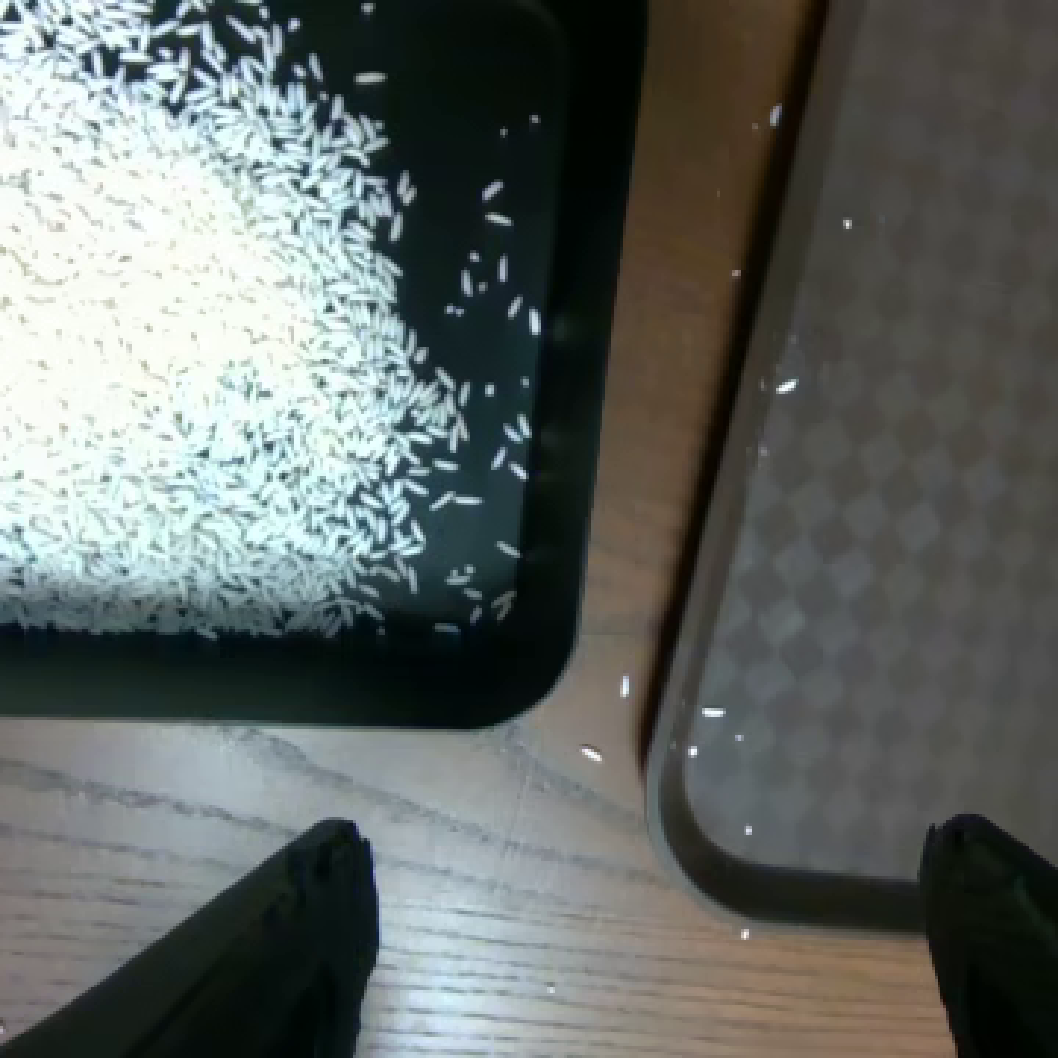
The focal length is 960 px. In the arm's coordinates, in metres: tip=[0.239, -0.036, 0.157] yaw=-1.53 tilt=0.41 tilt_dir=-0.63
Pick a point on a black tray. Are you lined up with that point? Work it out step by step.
Black tray: at (489, 63)
Going straight down, the gripper lands at: (472, 575)
Error right in the picture ~ 0.005 m
Error up in the picture ~ 0.129 m
Picture right, in the arm's axes = (cos(yaw), sin(yaw)) = (cos(-1.53), sin(-1.53)) = (0.041, -0.999)
Picture up, in the arm's axes = (-sin(yaw), cos(yaw)) = (0.999, 0.041)
Move = error right * picture right + error up * picture up = 0.005 * (0.041, -0.999) + 0.129 * (0.999, 0.041) = (0.129, 0.000) m
Target = tip + move = (0.239, -0.036) + (0.129, 0.000) = (0.368, -0.036) m
Length of the move = sqrt(0.129**2 + 0.000**2) = 0.129 m
Lined up (within 0.02 m)? 0.129 >= 0.02, so no
